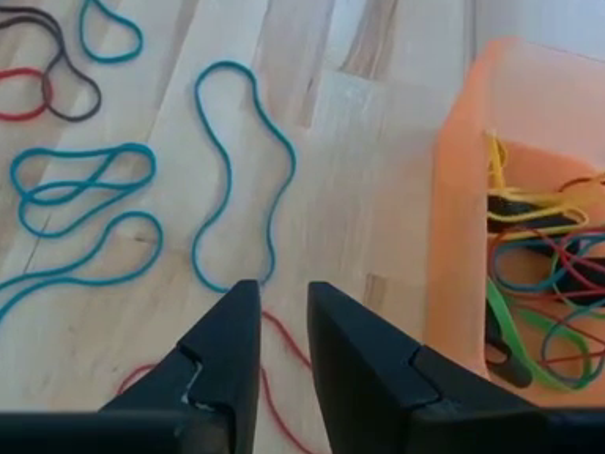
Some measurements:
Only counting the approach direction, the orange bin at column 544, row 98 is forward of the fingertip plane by 20 cm.
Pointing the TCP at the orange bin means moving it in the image up.
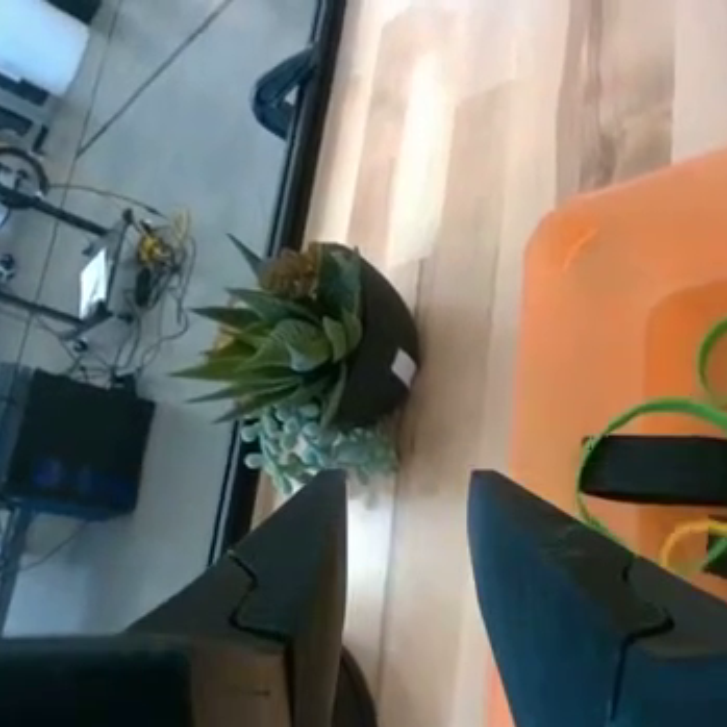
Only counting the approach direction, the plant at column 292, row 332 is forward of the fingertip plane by 19 cm.
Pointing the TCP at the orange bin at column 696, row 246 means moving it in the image up.
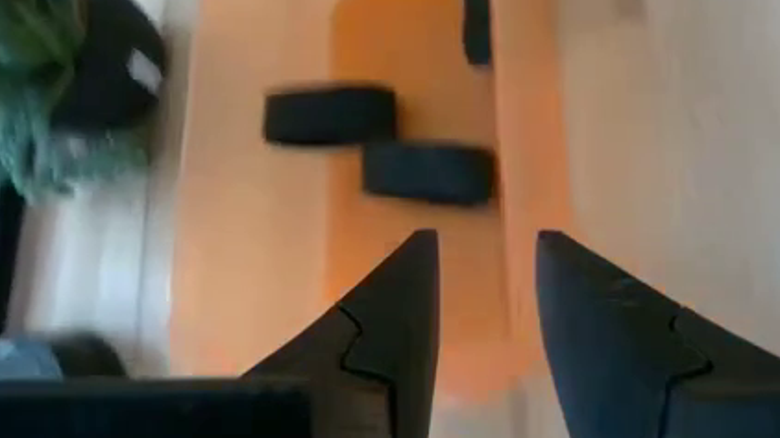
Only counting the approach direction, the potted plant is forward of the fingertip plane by 17 cm.
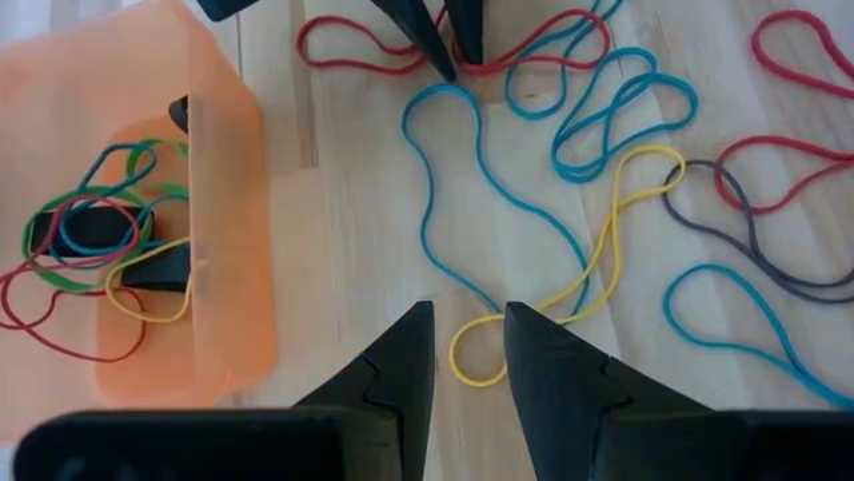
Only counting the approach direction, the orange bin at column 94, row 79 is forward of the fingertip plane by 15 cm.
